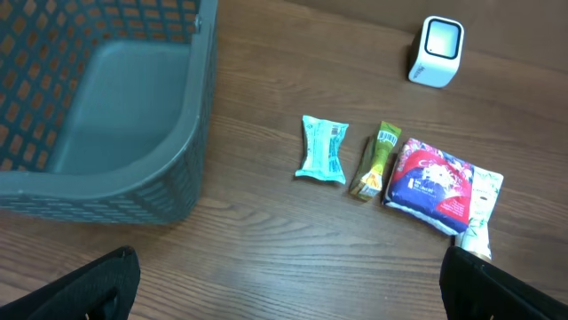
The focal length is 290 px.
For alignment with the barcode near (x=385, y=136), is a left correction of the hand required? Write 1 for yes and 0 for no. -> 0
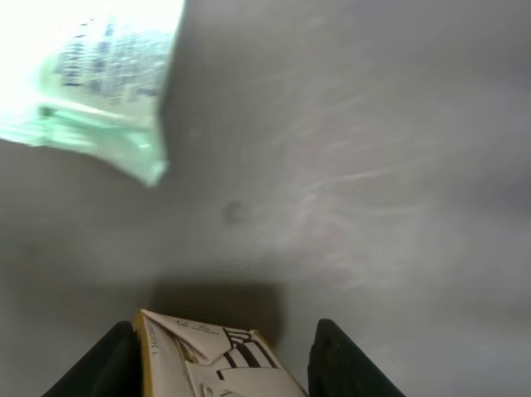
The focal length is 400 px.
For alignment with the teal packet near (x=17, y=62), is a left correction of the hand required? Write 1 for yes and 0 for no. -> 1
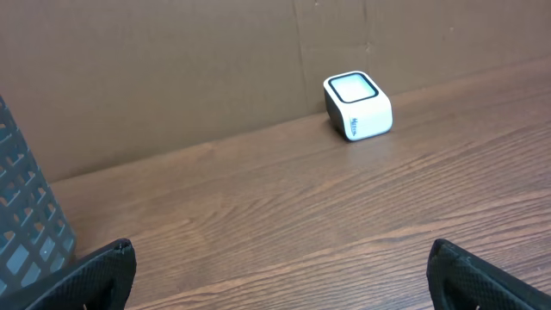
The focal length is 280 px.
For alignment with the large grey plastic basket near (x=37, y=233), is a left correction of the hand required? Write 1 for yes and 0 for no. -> 1
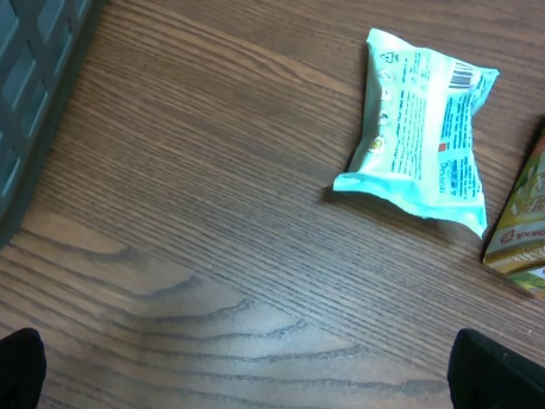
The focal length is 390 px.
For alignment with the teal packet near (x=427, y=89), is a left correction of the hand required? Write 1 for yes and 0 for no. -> 0
